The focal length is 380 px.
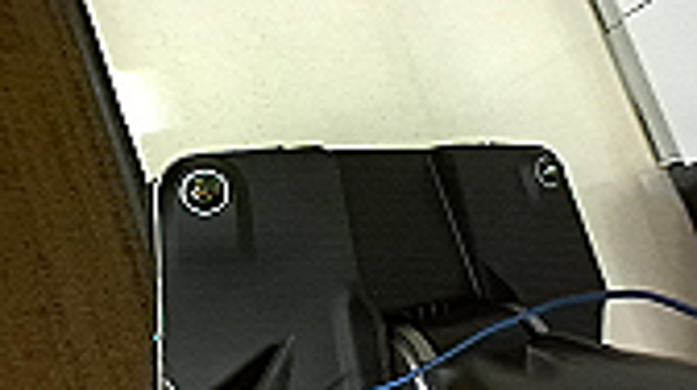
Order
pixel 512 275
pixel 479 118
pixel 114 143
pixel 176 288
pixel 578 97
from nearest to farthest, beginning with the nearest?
1. pixel 176 288
2. pixel 512 275
3. pixel 114 143
4. pixel 479 118
5. pixel 578 97

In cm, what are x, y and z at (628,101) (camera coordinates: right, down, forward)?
(94.8, -31.7, 126.9)

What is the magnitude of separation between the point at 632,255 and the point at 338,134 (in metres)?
0.966

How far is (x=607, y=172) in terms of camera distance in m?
1.152

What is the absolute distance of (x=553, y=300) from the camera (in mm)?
558

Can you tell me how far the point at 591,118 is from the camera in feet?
3.854

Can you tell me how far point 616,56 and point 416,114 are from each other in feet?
2.844

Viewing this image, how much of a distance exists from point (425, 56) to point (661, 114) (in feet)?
2.836

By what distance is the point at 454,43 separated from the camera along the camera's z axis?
39.98 inches

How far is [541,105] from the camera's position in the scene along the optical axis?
3.603 feet

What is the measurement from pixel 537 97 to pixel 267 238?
981mm

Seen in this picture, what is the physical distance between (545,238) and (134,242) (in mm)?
677

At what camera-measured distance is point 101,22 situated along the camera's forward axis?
2.301ft

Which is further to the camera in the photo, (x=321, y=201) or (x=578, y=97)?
(x=578, y=97)

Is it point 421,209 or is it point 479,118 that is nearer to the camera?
point 421,209

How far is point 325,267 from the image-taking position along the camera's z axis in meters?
0.444

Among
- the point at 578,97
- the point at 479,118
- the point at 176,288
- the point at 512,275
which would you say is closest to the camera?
the point at 176,288

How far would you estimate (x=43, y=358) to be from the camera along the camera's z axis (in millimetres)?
568

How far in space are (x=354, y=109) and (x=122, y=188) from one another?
498mm

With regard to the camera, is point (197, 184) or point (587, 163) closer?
point (197, 184)

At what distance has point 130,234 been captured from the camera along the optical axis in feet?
2.115

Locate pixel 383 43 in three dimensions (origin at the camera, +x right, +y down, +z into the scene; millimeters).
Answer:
(89, -378, 935)

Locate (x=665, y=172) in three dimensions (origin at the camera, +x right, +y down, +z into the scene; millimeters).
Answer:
(1075, -79, 1271)
